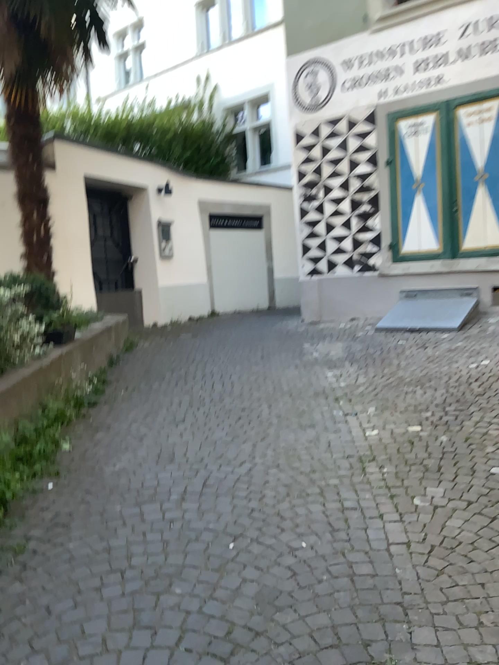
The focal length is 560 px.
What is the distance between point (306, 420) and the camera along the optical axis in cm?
378

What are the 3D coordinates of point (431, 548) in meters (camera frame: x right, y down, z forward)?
(0.72, 0.88, 2.19)

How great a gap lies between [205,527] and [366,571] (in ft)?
2.32

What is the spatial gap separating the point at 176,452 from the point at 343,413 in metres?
1.30

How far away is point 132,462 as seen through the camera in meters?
3.07

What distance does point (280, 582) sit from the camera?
202 cm

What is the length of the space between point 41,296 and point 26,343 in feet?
1.98

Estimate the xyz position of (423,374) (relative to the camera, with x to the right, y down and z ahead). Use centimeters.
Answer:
(146, 41, 463)

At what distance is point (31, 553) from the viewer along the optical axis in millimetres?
2250

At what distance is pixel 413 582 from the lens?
1994mm

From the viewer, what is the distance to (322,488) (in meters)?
2.75

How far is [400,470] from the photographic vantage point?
2906mm

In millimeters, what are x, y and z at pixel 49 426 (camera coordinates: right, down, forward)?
(-1179, 598, 3291)

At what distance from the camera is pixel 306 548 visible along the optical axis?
2.23 metres

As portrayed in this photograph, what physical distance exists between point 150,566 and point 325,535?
0.72 m

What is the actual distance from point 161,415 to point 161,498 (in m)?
1.27

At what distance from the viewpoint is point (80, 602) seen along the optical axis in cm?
192

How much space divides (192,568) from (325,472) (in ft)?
3.41
